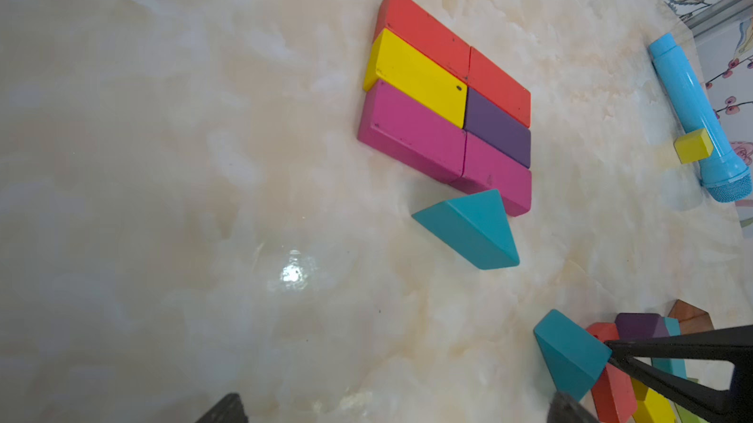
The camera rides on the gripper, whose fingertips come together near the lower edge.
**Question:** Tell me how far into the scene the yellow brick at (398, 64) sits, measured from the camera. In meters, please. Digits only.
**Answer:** 0.168

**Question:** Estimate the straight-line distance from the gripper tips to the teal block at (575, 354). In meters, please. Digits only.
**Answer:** 0.150

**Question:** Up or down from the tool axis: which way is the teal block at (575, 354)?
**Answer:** down

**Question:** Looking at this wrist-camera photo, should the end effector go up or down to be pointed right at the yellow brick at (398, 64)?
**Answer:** up

